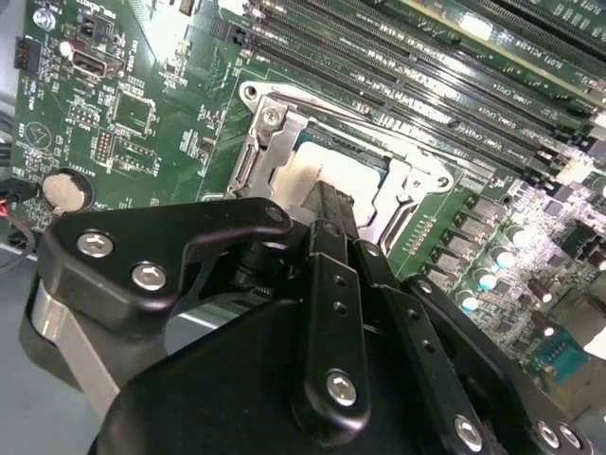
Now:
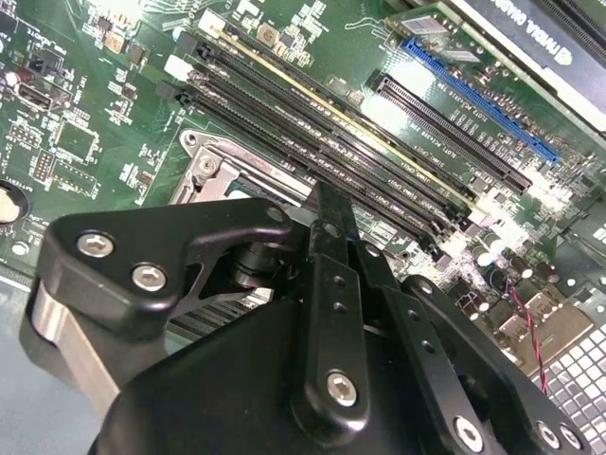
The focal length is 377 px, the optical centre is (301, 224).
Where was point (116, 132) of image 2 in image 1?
[172, 96]
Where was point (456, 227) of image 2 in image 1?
[572, 152]
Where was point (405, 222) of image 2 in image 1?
[506, 156]
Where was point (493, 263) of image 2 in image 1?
out of view
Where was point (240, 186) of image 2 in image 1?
[309, 137]
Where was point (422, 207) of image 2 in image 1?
[524, 136]
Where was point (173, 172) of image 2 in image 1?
[235, 134]
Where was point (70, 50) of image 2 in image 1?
[119, 12]
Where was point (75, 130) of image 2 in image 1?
[131, 101]
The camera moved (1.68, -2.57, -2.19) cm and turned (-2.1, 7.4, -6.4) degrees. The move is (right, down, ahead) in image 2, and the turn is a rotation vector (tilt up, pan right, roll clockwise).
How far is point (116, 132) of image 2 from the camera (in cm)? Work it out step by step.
Match in image 1: (172, 96)
Lens distortion: small
Corrected for the turn = (172, 96) rotated by (2.1, -7.4, 6.4) degrees = (130, 56)
Disparity in y = 56 - 132 = -76 px
Pixels from centre = 56 - 224 = -168 px
Depth = (focal length * move down - pixels from centre * move ahead) / disparity = (377 * (-2.57) - (-168) * (-2.19)) / (-76) = (-968.89 - 367.92) / (-76) = -1336.81 / (-76) = 17.6 cm
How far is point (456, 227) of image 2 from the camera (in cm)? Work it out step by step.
Match in image 1: (572, 152)
Lens distortion: small
Corrected for the turn = (572, 152) rotated by (2.1, -7.4, 6.4) degrees = (512, 170)
Disparity in y = 170 - 227 = -57 px
Pixels from centre = 170 - 224 = -54 px
Depth = (focal length * move down - pixels from centre * move ahead) / disparity = (377 * (-2.57) - (-54) * (-2.19)) / (-57) = (-968.89 - 118.26) / (-57) = -1087.15 / (-57) = 19.1 cm
